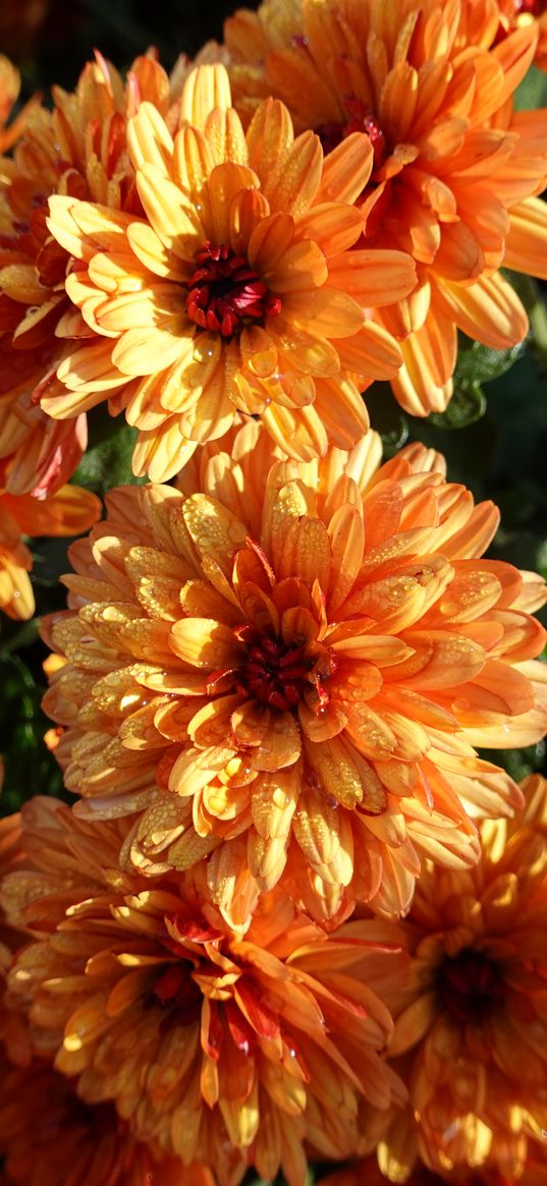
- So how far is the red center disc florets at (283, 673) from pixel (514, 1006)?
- ~6.5cm
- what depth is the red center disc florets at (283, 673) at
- ~22.6cm
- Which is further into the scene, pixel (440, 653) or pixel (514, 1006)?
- Pixel (514, 1006)
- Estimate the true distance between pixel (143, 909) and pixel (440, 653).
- ~5.5cm
